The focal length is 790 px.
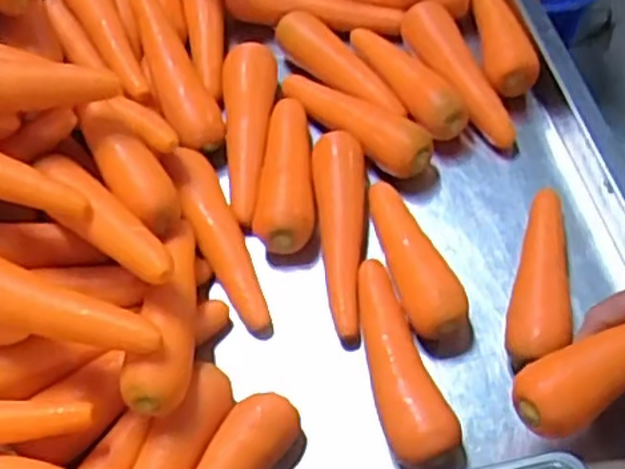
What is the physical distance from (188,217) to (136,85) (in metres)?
0.147

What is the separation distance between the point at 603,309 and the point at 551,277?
0.235 ft

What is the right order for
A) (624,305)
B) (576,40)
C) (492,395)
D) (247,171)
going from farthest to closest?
(576,40)
(247,171)
(492,395)
(624,305)

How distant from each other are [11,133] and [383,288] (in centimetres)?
29.9

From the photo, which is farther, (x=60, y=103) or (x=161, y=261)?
(x=60, y=103)

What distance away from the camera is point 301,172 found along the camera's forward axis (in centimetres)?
64.9

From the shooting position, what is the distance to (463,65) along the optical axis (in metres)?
0.707

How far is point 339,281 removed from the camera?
24.09 inches

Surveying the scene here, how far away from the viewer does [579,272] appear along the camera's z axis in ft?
2.039

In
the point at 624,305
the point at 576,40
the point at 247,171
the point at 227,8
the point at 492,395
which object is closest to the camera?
the point at 624,305

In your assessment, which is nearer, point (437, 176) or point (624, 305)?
point (624, 305)

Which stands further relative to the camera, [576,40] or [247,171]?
[576,40]

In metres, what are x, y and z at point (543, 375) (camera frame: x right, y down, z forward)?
(0.141, 0.086, 0.477)

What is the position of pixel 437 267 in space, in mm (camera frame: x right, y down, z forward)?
(91, 24, 569)

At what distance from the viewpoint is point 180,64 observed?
2.214ft

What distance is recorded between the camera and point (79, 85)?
22.85 inches

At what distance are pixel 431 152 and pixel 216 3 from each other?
0.864ft

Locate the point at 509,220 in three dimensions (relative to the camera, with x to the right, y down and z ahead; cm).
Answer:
(16.5, -1.2, 65.3)

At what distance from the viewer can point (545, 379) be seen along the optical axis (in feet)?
1.557

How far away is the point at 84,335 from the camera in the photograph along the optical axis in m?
0.510

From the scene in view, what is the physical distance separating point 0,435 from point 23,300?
0.284ft

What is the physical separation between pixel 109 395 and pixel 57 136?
0.207 metres

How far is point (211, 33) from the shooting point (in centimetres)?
75.0
